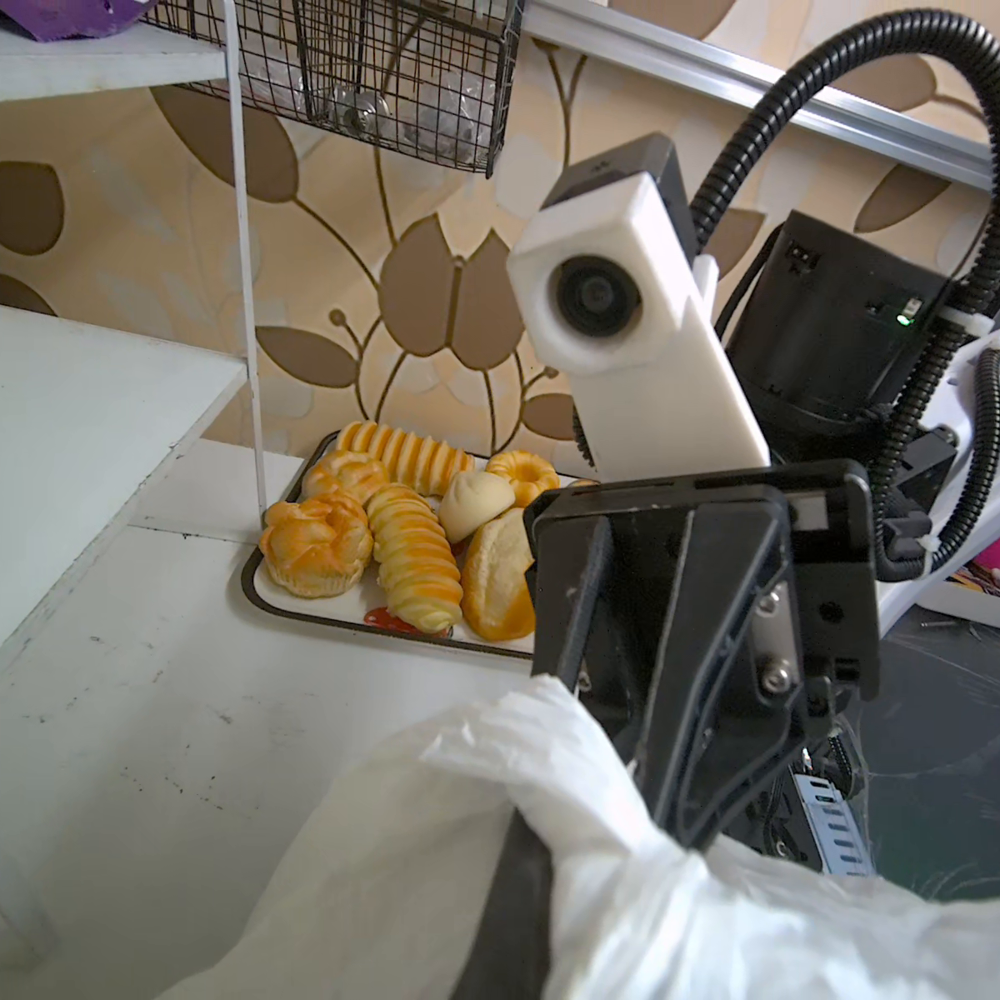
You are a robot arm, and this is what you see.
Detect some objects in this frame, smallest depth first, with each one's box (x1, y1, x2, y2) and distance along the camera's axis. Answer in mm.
pale bread bun: [259, 491, 373, 598]; 443 mm
bread tray: [240, 431, 532, 659]; 452 mm
pale bread bun: [367, 484, 462, 634]; 453 mm
pale bread bun: [462, 508, 536, 641]; 460 mm
pale bread bun: [438, 471, 516, 544]; 514 mm
oval bread roll: [337, 422, 473, 496]; 574 mm
pale bread bun: [486, 451, 561, 508]; 597 mm

